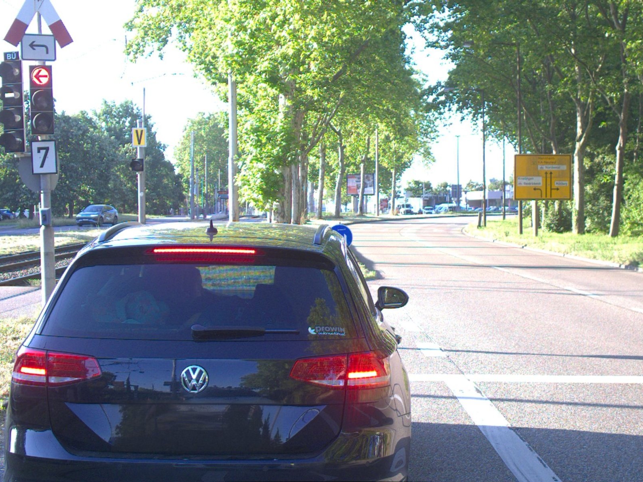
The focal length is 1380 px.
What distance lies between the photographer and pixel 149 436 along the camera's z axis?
5.41 metres

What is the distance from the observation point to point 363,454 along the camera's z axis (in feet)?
17.8

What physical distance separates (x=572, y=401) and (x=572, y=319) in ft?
27.8

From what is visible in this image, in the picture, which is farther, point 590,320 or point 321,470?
point 590,320

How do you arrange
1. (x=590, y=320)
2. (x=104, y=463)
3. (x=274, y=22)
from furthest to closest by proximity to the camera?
(x=274, y=22) → (x=590, y=320) → (x=104, y=463)

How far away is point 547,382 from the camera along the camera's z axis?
12.3 m

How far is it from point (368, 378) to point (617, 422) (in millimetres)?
4937

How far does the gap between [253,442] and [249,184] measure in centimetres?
3623

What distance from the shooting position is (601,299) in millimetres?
24290

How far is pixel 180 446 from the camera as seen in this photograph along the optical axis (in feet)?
18.0

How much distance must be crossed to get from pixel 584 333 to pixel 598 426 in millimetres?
7525

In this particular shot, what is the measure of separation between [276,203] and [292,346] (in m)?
36.5

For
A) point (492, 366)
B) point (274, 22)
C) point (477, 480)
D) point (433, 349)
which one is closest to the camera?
point (477, 480)

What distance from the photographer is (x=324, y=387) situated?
5486 millimetres

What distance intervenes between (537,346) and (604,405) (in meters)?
4.67

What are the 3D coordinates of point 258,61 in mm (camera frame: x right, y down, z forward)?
(-1940, -5468, 42146)

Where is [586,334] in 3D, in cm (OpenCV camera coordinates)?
(333, 116, 1726)

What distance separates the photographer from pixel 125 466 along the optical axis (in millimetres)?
5359

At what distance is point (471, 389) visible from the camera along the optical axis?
11.8m

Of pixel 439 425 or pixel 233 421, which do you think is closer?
pixel 233 421

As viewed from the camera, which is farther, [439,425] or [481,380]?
[481,380]

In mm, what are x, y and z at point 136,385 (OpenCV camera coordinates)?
(-729, 566, 5411)

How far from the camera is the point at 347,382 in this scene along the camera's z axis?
5488mm
